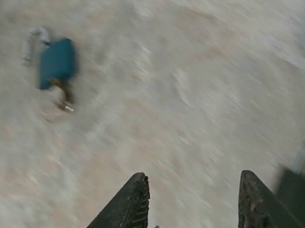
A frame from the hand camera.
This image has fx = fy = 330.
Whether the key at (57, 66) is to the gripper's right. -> No.
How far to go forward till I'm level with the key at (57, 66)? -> 169 mm.
